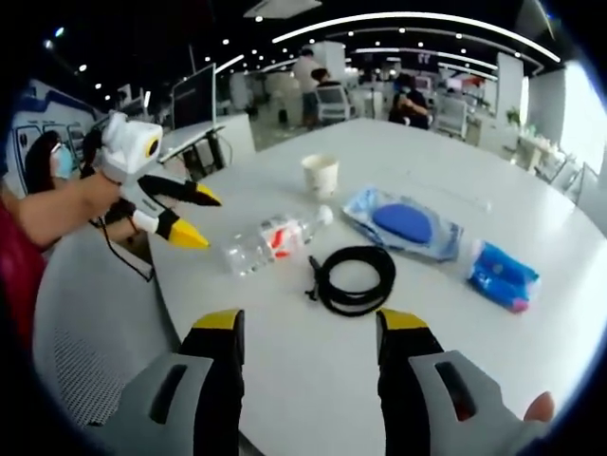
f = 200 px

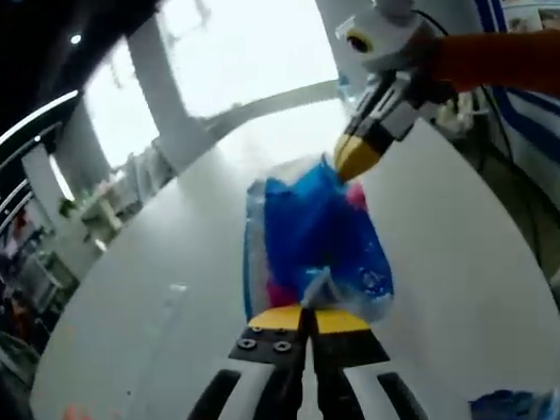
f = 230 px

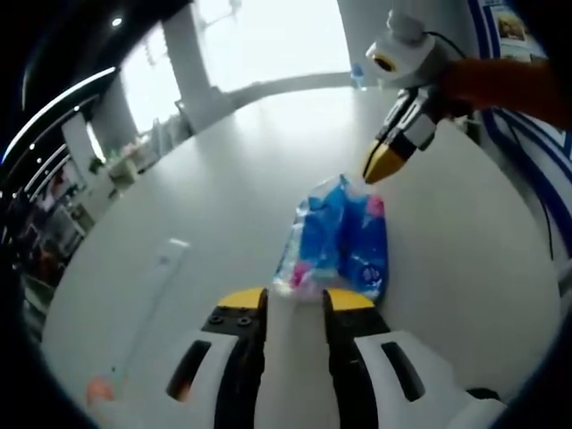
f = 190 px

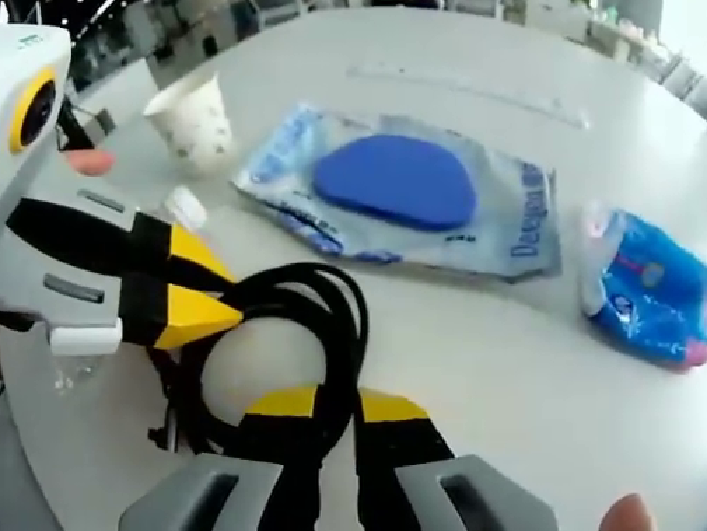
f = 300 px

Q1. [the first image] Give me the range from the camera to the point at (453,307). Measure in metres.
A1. 0.194 m

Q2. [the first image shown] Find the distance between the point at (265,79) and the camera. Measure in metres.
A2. 3.724 m

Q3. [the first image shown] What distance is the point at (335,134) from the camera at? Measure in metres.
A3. 0.796 m

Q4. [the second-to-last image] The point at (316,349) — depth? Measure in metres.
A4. 0.121 m

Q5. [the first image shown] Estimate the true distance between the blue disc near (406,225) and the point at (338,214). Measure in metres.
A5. 0.126 m

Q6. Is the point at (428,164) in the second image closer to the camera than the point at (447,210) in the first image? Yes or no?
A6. no

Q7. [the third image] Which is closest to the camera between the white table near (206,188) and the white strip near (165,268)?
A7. the white strip

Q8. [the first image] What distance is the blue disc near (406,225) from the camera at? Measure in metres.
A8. 0.306 m

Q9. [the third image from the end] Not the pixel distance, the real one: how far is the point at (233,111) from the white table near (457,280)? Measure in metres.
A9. 2.419 m

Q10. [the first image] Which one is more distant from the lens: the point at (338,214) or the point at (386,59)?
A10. the point at (386,59)

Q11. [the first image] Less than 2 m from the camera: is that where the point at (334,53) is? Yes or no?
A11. no

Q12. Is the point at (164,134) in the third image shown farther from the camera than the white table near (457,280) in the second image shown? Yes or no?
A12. yes

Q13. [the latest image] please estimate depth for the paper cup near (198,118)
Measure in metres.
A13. 0.188 m

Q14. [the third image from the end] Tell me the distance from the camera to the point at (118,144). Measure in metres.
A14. 2.967 m

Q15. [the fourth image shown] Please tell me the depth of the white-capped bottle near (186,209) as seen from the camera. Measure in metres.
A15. 0.162 m

